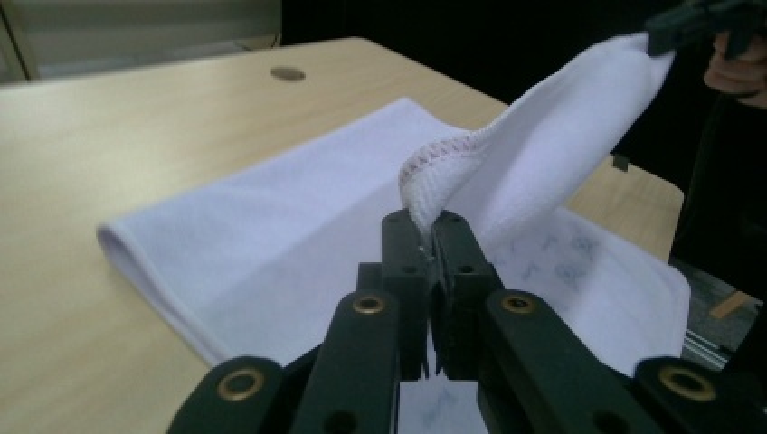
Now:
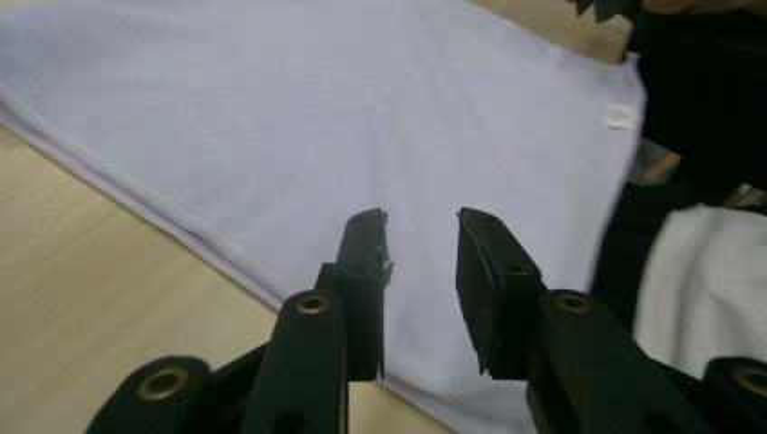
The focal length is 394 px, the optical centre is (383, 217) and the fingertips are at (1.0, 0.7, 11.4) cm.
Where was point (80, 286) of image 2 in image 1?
out of view
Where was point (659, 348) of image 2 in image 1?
out of view
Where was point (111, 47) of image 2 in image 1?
[231, 230]
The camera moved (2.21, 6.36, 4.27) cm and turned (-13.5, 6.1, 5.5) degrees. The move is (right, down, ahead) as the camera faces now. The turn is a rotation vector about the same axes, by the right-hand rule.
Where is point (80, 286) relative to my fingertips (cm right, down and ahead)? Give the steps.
Match in image 1: out of view, so can't triangulate
Estimated depth ≈ 16.6 cm
Right of the camera ≈ -12.9 cm
Down from the camera ≈ 3.0 cm
Offset = (right, down, depth) - fingertips = (-12.9, 3.0, 16.6) - (1.0, 0.7, 11.4) = (-13.9, 2.3, 5.2) cm
Would the fingertips close on that exact spot? no
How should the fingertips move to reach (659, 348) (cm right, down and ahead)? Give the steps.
Match in image 1: out of view, so can't triangulate
Estimated depth ≈ 24.8 cm
Right of the camera ≈ 17.6 cm
Down from the camera ≈ 8.3 cm
Offset = (right, down, depth) - fingertips = (17.6, 8.3, 24.8) - (1.0, 0.7, 11.4) = (16.6, 7.6, 13.4) cm
Would the fingertips close on that exact spot? no
